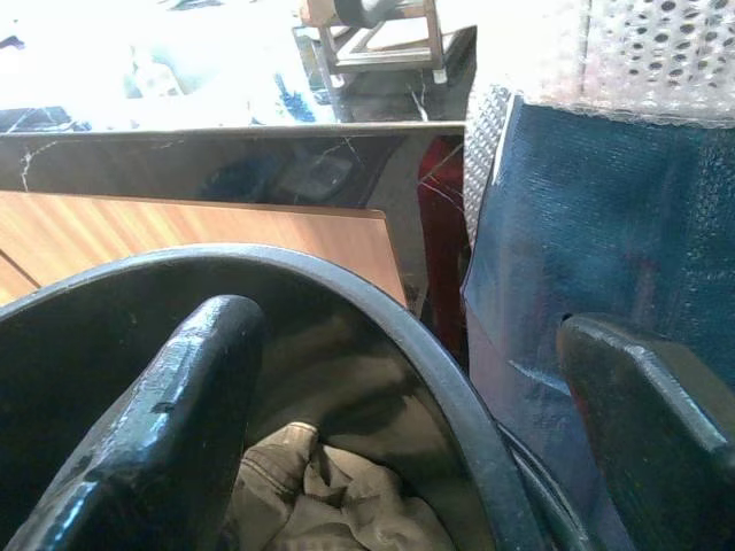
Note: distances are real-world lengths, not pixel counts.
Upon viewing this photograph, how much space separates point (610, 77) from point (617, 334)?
0.510 feet

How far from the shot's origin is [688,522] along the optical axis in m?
0.062

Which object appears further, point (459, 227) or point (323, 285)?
point (459, 227)

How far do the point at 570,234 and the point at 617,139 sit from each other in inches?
2.80

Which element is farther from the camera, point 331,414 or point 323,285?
point 331,414

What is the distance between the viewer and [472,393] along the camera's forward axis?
117mm

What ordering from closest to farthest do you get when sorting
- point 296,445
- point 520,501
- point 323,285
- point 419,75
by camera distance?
point 520,501
point 323,285
point 296,445
point 419,75

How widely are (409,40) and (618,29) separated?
274 millimetres

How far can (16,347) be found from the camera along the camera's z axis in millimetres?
224

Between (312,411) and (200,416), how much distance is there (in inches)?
7.78

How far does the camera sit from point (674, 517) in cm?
6.5

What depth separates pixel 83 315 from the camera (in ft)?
0.739

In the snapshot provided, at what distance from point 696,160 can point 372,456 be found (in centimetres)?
20.8

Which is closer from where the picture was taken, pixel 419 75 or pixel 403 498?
pixel 403 498

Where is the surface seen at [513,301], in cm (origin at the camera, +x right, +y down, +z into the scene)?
(10.4, 1.9, 33.9)

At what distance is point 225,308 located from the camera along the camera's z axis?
0.088 meters

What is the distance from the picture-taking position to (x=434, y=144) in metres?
0.376

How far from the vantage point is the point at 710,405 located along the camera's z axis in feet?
0.202

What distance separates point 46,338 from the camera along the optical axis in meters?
0.227

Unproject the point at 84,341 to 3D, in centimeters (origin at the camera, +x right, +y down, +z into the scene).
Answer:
(-14.3, 3.3, 23.4)

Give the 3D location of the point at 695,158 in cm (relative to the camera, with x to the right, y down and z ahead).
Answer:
(14.1, -5.1, 20.3)

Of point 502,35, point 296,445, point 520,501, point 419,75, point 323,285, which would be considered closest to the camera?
point 520,501
